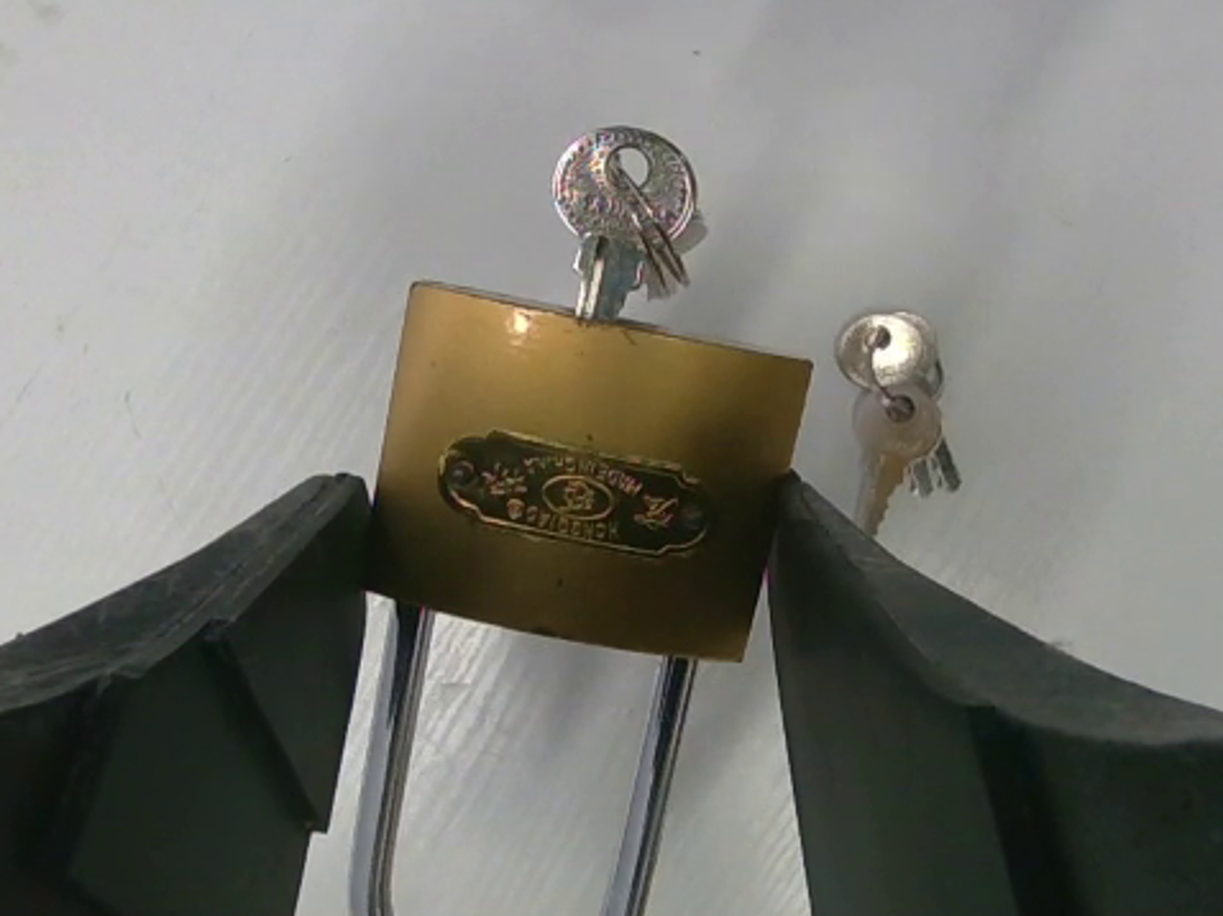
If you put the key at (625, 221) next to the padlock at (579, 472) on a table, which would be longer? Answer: The padlock
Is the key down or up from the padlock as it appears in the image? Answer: Up
